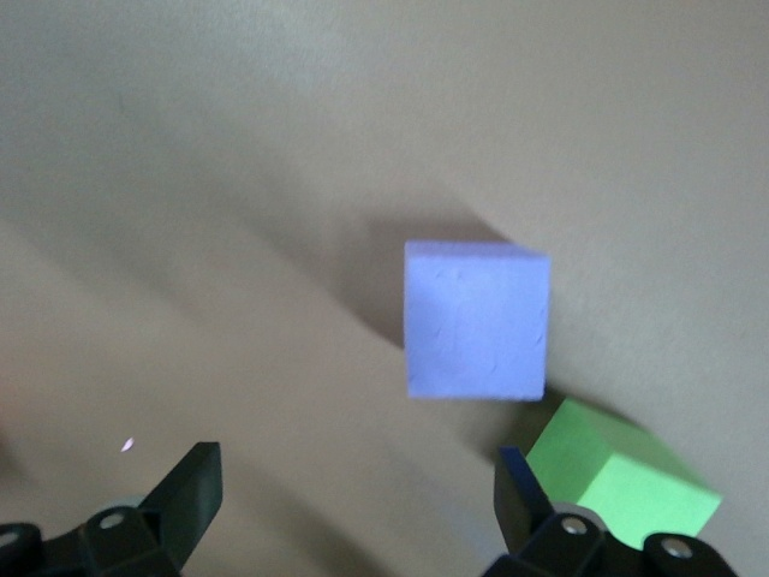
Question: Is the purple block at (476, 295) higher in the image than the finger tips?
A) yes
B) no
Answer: A)

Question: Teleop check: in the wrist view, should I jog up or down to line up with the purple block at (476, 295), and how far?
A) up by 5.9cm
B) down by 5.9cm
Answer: A)

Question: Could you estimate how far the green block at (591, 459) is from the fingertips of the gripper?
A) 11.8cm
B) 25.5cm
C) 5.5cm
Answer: A)

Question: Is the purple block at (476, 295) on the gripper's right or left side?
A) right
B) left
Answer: A)

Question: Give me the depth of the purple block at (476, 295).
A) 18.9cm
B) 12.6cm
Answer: A)

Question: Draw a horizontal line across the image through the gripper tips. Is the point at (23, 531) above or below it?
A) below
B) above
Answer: A)

